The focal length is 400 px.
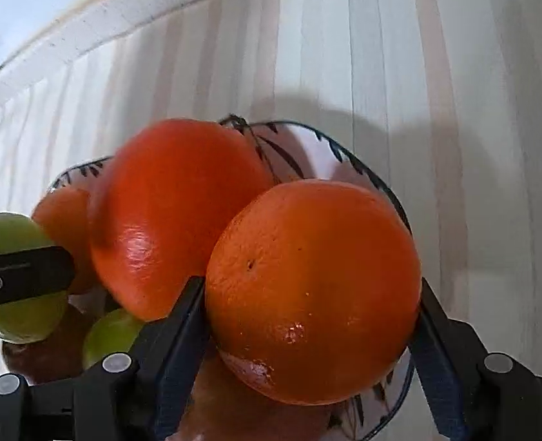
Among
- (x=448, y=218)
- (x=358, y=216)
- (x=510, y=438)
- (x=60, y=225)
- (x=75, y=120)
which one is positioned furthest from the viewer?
(x=75, y=120)

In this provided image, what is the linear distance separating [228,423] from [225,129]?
0.104m

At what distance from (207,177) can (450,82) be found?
0.393 feet

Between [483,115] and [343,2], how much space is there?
0.105 m

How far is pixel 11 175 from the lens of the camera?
0.361 meters

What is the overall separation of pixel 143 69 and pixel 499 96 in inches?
9.49

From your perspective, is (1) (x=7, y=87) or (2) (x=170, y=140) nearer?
(2) (x=170, y=140)

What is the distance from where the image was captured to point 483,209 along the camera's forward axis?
5.88 inches

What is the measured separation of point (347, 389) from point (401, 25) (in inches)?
6.87

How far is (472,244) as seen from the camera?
15.0 centimetres

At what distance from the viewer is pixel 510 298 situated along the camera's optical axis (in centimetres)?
13.8

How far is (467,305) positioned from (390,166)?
70 millimetres

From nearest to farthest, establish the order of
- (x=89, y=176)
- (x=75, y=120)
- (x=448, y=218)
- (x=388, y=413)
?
1. (x=388, y=413)
2. (x=448, y=218)
3. (x=89, y=176)
4. (x=75, y=120)

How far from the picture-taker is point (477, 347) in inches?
3.04

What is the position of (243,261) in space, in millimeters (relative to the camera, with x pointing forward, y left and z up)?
(95, 7, -10)

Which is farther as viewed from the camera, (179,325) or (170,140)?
(170,140)

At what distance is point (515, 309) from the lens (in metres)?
0.136

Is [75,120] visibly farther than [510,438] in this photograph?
Yes

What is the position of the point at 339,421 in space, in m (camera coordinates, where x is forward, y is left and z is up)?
(0.144, -0.026, -0.081)

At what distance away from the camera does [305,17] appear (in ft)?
0.688

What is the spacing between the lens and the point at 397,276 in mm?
87

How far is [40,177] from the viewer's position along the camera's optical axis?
1.063 feet

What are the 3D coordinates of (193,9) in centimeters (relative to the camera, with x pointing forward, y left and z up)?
(26.0, 6.0, 15.3)
